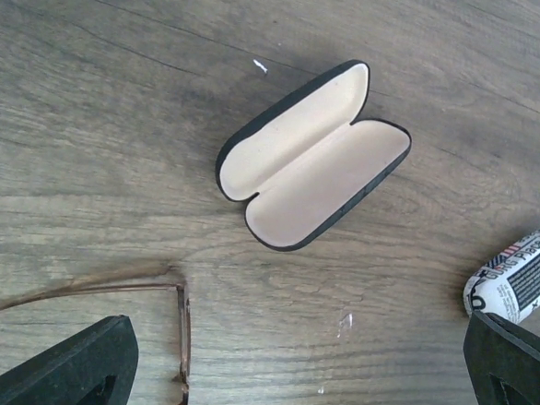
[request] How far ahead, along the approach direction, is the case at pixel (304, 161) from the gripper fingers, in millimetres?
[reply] 221
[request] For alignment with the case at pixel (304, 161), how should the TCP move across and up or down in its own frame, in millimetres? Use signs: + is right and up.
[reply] (4, -25)
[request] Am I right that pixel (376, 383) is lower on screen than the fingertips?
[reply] yes
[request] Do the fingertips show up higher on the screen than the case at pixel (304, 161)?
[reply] no
